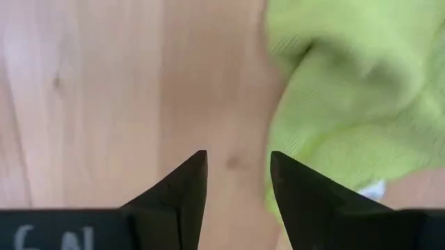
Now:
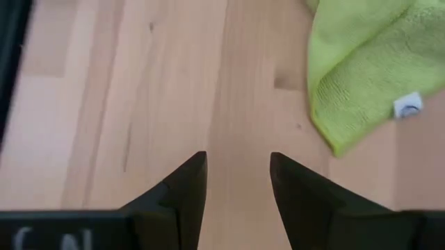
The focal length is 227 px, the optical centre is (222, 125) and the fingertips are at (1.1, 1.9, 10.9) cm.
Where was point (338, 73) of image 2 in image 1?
[311, 153]
